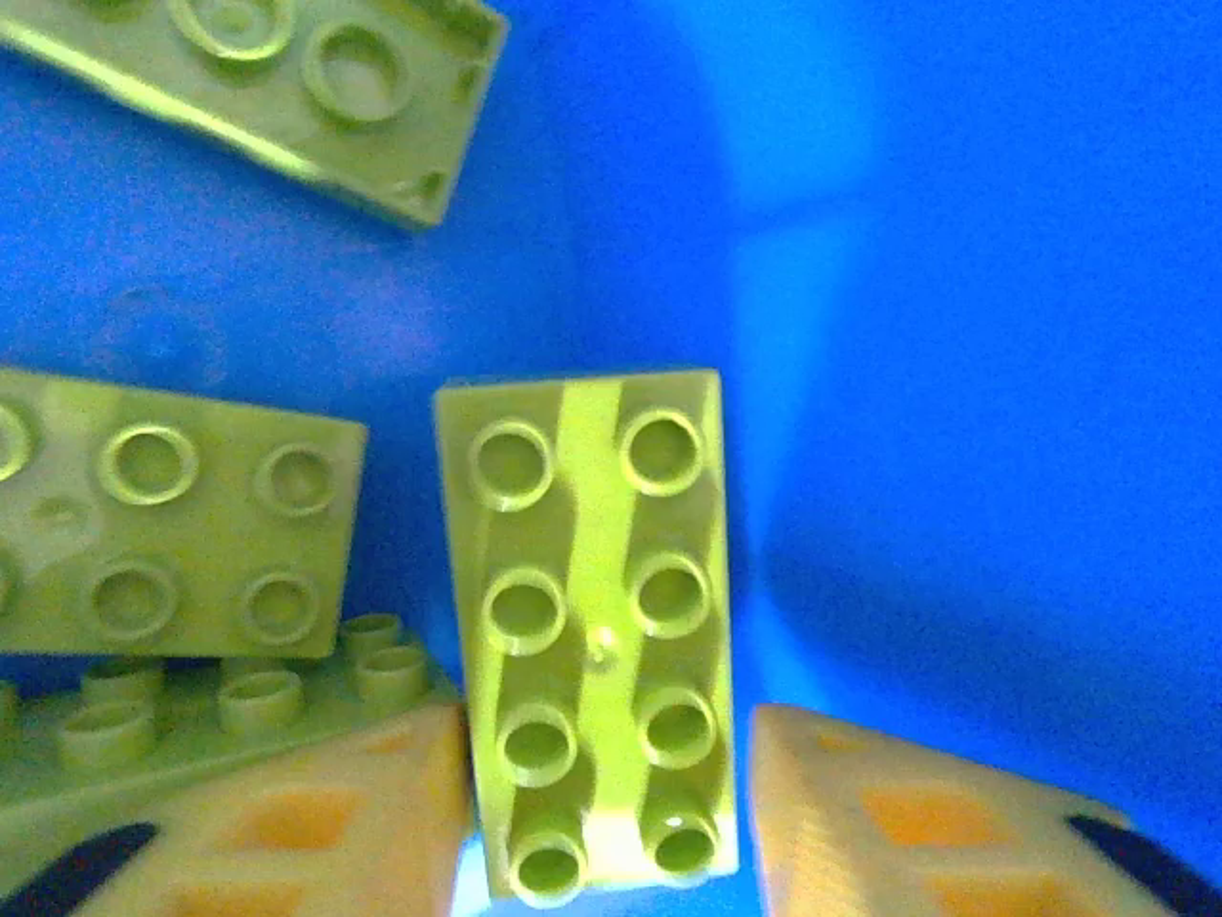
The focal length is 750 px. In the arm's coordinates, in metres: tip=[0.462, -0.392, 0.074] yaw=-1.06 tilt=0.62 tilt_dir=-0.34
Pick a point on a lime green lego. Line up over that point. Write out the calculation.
Lime green lego: at (592, 633)
Where the gripper would land: (606, 744)
Error right in the picture ≈ -0.005 m
Error up in the picture ≈ 0.017 m
Picture right, in the arm's axes = (cos(yaw), sin(yaw)) = (cos(-1.06), sin(-1.06)) = (0.489, -0.872)
Picture up, in the arm's axes = (-sin(yaw), cos(yaw)) = (0.872, 0.489)
Move = error right × picture right + error up × picture up = -0.005 × (0.489, -0.872) + 0.017 × (0.872, 0.489) = (0.012, 0.013) m
Target = tip + move = (0.462, -0.392) + (0.012, 0.013) = (0.474, -0.379) m
Distance to move = √(0.012² + 0.013²) = 0.018 m
Lined up already (within 0.02 m)? 0.018 < 0.02, so yes
